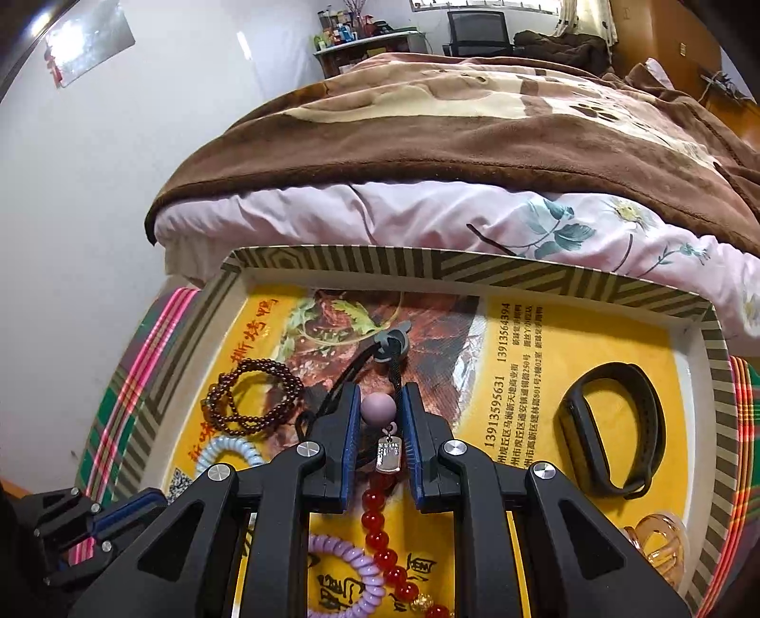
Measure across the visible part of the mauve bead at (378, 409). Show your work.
True span ≈ 1.6 cm
Edge pixels: (378, 392), (378, 428)
Apparent span = 428 − 392 = 36 px
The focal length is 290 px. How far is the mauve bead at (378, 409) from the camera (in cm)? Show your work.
Distance = focal length × true span / apparent span = 290 × 1.6 / 36 = 12.9 cm
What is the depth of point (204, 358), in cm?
18.0
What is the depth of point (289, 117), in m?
0.501
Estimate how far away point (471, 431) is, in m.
0.121
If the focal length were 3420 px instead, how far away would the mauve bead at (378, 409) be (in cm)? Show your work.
Distance = focal length × true span / apparent span = 3420 × 1.6 / 36 = 152.0 cm
